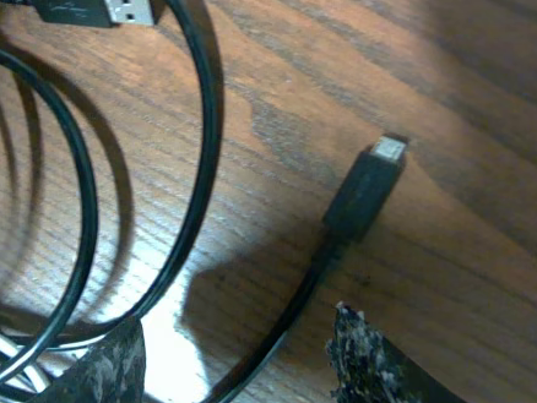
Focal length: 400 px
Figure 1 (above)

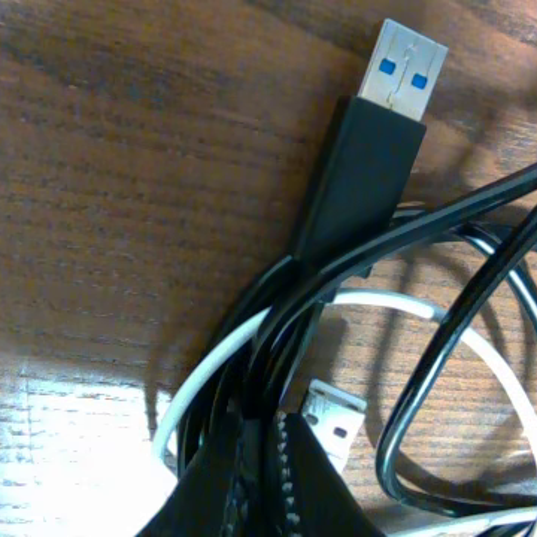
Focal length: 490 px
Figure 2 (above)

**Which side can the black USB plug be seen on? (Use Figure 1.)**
right

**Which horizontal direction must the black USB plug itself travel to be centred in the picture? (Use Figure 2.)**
left

